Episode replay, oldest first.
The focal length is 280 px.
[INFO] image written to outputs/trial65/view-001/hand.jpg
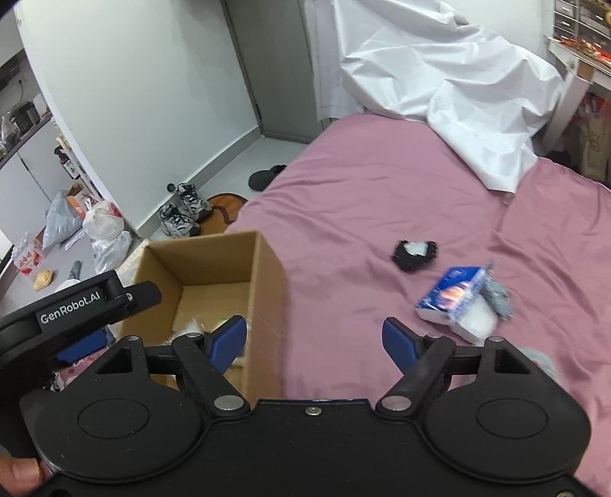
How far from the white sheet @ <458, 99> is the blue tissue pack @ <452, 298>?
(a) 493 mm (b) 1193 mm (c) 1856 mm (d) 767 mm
(a)
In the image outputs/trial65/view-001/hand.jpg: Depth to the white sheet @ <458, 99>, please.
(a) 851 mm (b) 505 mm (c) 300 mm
(b)
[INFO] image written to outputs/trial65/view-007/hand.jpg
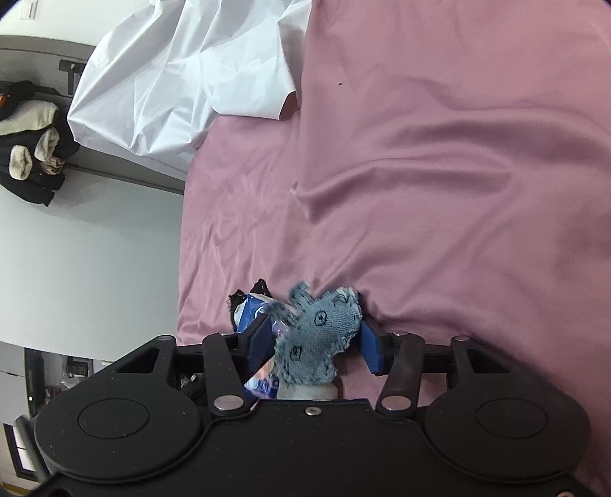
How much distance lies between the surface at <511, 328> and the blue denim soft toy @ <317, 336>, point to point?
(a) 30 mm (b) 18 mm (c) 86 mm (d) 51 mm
(c)
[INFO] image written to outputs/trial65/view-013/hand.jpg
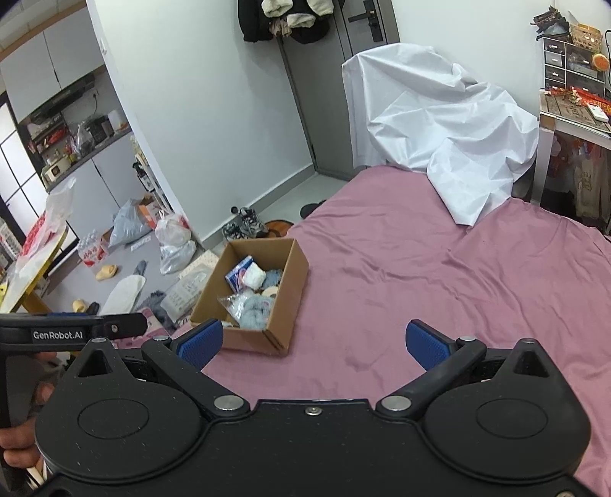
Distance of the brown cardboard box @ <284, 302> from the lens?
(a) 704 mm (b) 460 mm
(b)
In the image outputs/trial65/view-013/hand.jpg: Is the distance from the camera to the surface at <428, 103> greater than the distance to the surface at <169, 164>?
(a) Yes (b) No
(b)
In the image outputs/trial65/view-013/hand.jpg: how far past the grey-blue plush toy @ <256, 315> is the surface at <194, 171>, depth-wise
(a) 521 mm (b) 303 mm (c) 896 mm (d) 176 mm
(c)
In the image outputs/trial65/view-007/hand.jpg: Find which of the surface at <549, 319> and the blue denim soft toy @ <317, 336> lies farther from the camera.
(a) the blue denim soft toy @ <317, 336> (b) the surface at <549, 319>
(a)
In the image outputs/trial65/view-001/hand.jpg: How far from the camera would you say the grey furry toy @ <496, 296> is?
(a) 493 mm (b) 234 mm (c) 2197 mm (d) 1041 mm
(b)
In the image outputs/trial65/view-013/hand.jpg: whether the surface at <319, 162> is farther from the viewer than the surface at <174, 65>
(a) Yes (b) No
(a)
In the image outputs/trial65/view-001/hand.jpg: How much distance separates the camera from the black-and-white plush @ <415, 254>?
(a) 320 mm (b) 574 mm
(a)
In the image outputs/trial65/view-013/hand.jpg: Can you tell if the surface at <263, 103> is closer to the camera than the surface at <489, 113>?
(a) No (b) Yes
(a)
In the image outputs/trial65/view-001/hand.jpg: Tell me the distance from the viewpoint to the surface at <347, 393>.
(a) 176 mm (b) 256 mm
(b)
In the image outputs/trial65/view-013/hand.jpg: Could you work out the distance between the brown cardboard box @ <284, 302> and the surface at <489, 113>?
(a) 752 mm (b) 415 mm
(a)
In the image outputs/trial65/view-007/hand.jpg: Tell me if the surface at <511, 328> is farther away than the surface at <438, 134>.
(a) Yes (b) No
(b)
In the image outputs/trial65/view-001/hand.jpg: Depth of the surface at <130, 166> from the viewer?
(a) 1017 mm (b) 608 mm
(a)
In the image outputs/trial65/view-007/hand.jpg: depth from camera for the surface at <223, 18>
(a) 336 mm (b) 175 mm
(a)
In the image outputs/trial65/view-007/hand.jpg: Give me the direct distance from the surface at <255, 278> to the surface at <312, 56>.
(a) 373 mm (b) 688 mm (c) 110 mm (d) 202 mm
(d)
